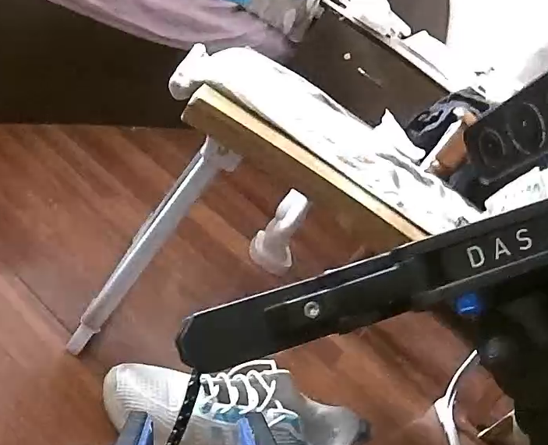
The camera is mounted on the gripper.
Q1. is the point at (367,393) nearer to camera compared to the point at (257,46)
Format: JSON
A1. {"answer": true}

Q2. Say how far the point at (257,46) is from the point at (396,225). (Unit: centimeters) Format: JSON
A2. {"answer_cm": 114.4}

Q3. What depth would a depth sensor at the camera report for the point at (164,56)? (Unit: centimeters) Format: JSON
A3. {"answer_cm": 116.8}

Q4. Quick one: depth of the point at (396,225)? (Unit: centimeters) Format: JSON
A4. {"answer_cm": 42.5}

